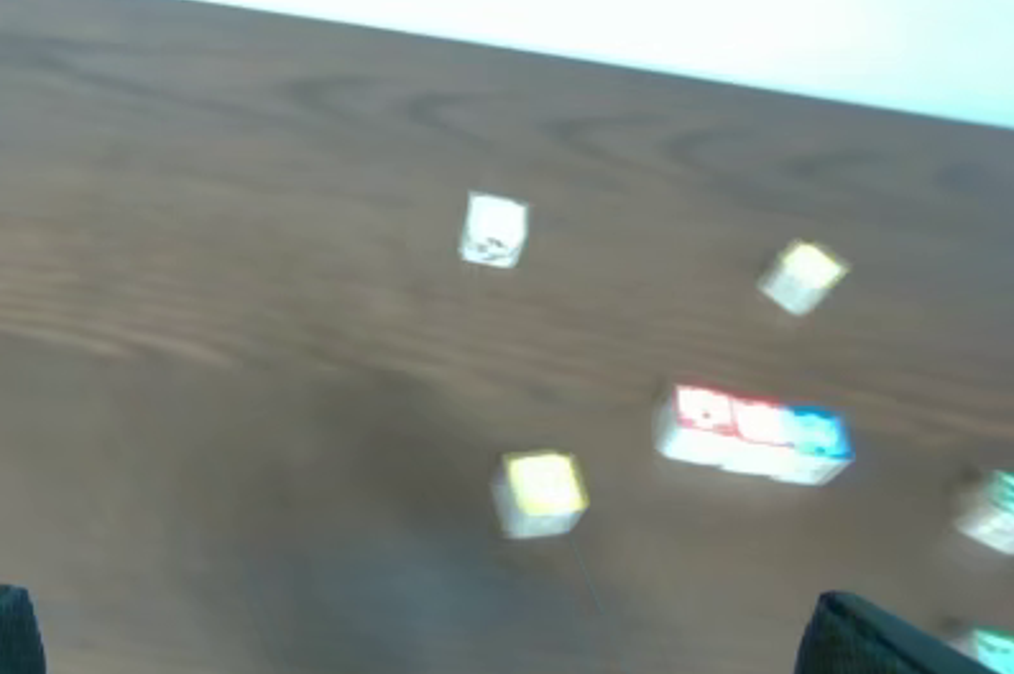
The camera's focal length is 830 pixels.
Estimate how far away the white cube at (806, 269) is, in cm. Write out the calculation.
True span ≈ 4.5 cm
Edge pixels: (776, 303), (824, 250)
Span in pixels = √((824 − 776)² + (303 − 250)²) = 72 px
Depth = focal length × true span ÷ span in pixels = 830 × 4.5 ÷ 72 = 51.9 cm
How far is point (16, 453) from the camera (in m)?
0.408
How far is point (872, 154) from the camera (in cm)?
67.4
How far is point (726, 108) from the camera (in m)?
0.680
